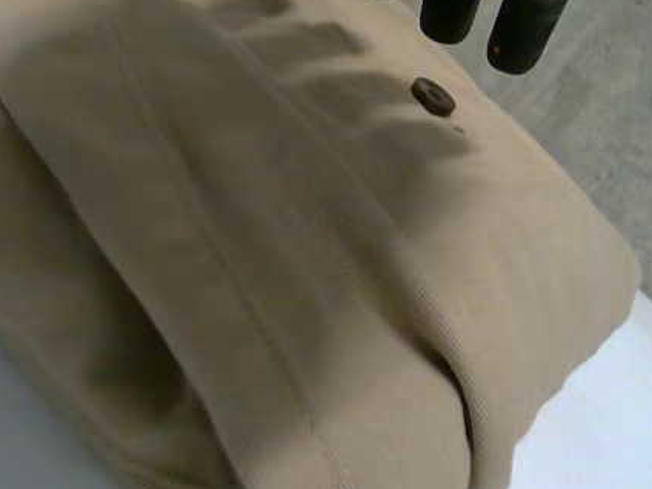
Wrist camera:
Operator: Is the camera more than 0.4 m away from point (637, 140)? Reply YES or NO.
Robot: YES
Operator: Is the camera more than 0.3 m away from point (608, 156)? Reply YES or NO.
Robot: YES
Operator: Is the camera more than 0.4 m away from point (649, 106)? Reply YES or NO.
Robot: YES
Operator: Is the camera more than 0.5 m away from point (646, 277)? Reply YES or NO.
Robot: YES
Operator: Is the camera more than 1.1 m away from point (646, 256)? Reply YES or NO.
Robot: NO
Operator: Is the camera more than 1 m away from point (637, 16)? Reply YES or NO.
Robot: NO
